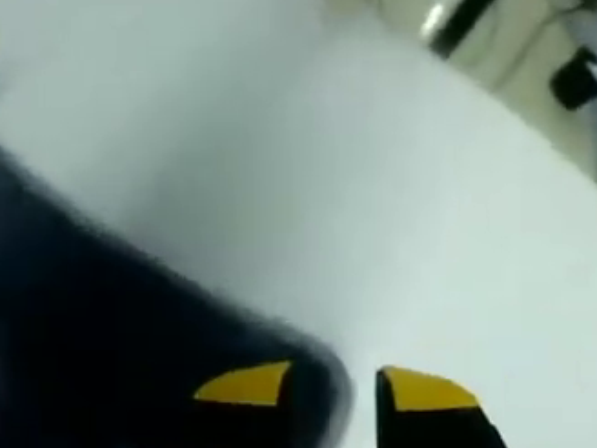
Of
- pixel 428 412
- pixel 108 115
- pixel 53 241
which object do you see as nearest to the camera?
pixel 428 412

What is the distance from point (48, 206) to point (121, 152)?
0.05 m

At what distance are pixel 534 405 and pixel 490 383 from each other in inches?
1.63

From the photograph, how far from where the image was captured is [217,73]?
205 millimetres

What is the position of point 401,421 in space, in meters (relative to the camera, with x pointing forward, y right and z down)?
(0.080, 0.023, 0.047)

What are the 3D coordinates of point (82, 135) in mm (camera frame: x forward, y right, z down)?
(172, -111, -43)

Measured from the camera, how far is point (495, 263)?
0.21 m

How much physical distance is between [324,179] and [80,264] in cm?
12.7

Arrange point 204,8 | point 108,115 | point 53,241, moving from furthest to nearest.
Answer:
point 204,8
point 108,115
point 53,241

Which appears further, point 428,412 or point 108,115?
point 108,115

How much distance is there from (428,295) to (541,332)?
0.295 ft

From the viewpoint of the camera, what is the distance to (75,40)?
0.617ft

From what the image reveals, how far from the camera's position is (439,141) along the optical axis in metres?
0.23

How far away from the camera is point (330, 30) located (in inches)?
9.50

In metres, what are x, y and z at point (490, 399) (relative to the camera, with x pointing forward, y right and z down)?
(0.179, 0.103, 0.099)

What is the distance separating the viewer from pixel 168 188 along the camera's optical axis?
0.18 m

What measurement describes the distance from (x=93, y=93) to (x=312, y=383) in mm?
182

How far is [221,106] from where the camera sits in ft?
0.65

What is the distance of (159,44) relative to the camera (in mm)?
202

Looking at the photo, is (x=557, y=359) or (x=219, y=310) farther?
(x=557, y=359)

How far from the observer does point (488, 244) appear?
0.21 metres

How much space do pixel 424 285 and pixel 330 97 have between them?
0.393 feet

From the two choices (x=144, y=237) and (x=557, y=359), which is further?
(x=557, y=359)
